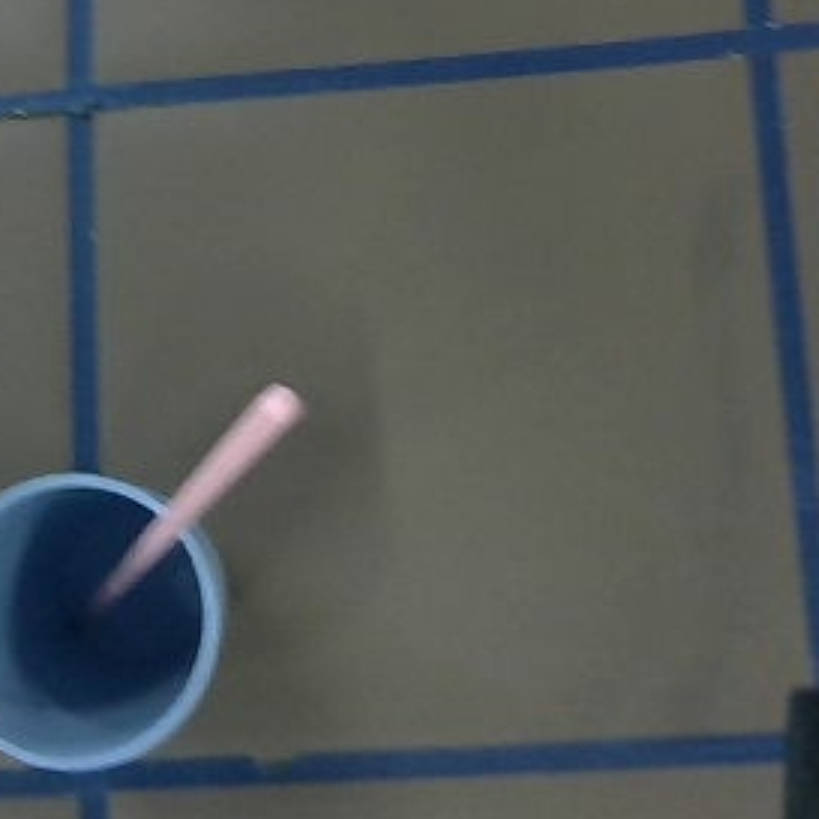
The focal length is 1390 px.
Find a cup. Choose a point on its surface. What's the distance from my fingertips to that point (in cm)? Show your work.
Where the fingertips would meet: at (354, 734), depth ~ 16.0 cm
Cup: at (67, 688), depth ~ 45.1 cm
Ahead = object depth - fingertip depth = 45.1 - 16.0 = 29.1 cm
Right of the fingertips ~ -7.4 cm
Down from the fingertips ~ 9.5 cm
Total distance = sqrt(ahead**2 + right**2 + down**2) = sqrt(29.1**2 + (-7.4)**2 + 9.5**2) = 31.5 cm
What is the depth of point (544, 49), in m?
0.494
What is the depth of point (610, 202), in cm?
48.8
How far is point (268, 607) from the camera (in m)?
0.482
